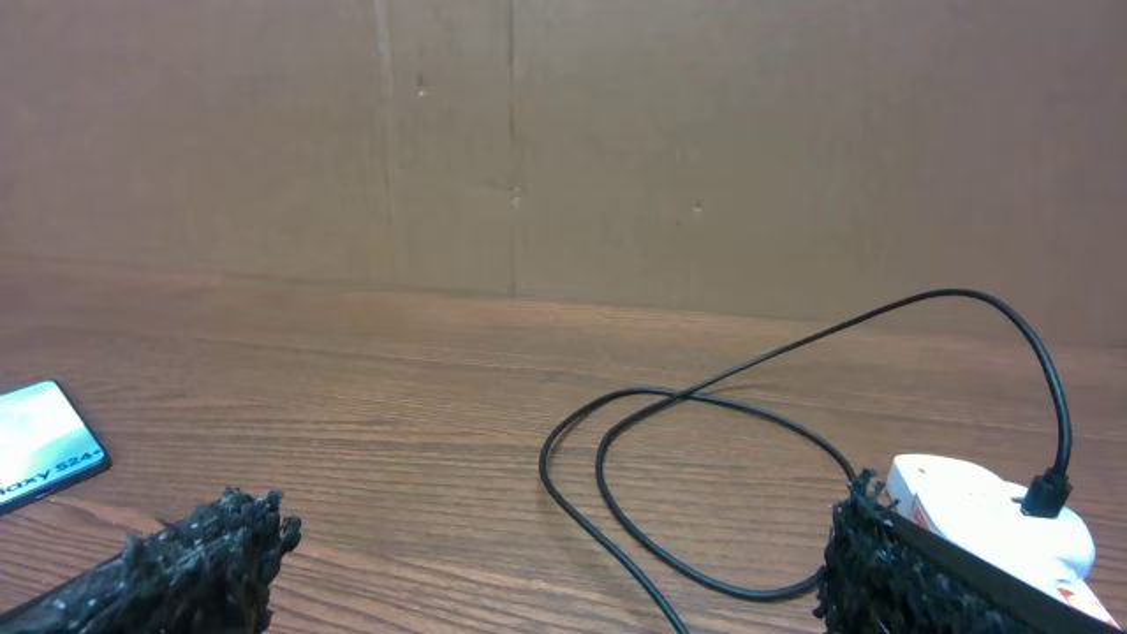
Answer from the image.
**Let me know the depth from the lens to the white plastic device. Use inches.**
It's about 11 inches away.

